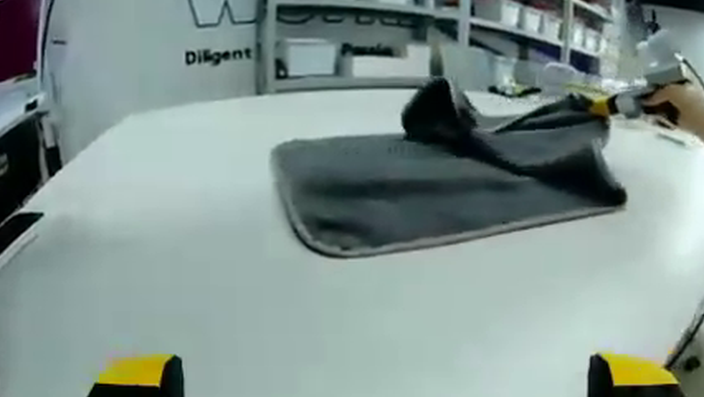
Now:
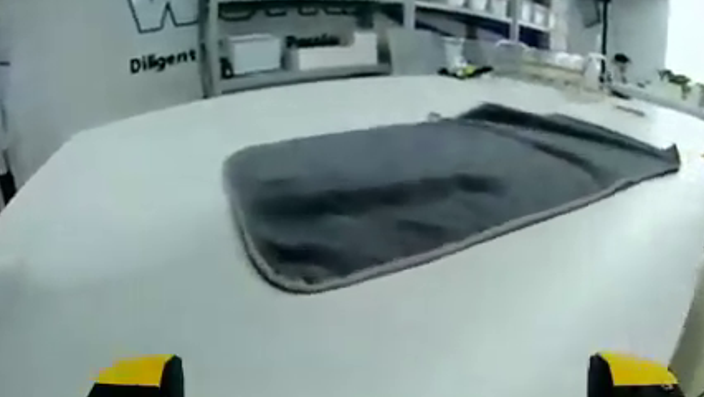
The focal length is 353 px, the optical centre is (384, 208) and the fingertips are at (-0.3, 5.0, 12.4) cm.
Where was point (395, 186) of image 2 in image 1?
[434, 180]
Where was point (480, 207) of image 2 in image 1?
[509, 203]
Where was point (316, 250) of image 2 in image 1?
[353, 224]
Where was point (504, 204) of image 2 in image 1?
[533, 203]
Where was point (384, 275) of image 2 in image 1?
[413, 250]
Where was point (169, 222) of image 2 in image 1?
[219, 193]
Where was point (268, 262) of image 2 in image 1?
[308, 229]
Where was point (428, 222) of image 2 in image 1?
[459, 211]
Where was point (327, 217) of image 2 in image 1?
[367, 200]
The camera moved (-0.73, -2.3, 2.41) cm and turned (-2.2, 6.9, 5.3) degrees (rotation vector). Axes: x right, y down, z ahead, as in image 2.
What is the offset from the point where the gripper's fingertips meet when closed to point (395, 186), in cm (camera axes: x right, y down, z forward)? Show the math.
In image 1: (434, 180)
Lens distortion: small
Without the rotation = (434, 180) rotated by (2.2, -6.9, -5.3) degrees = (388, 164)
Shift in y = 164 - 186 = -22 px
Pixels from centre = 164 - 208 = -44 px
Depth = (focal length × move down - pixels from centre × move ahead) / shift = (353 × (-2.3) - (-44) × 2.41) / (-22) = (-811.9 - (-106.04)) / (-22) = -705.86 / (-22) = 32.1 cm
Right of the camera = (x - centre x) × depth / focal length = (395 - 384) × 32.1 / 353 = 1.0 cm
Down from the camera = (y - centre y) × depth / focal length = (186 - 208) × 32.1 / 353 = -2.0 cm
From the fingertips = (right, down, depth) - fingertips = (1.0, -2.0, 32.1) - (-0.3, 5.0, 12.4) = (1.3, -7.0, 19.7) cm
Between the fingers? no
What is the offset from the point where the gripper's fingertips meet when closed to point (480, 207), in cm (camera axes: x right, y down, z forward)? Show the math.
In image 1: (509, 203)
Lens distortion: small
Without the rotation = (509, 203) rotated by (2.2, -6.9, -5.3) degrees = (462, 181)
Shift in y = 181 - 207 = -26 px
Pixels from centre = 181 - 208 = -27 px
Depth = (focal length × move down - pixels from centre × move ahead) / shift = (353 × (-2.3) - (-27) × 2.41) / (-26) = (-811.9 - (-65.07)) / (-26) = -746.83 / (-26) = 28.7 cm
Right of the camera ≈ 8.0 cm
Down from the camera ≈ 0.0 cm
From the fingertips = (right, down, depth) - fingertips = (8.0, 0.0, 28.7) - (-0.3, 5.0, 12.4) = (8.3, -5.0, 16.3) cm
Between the fingers? no
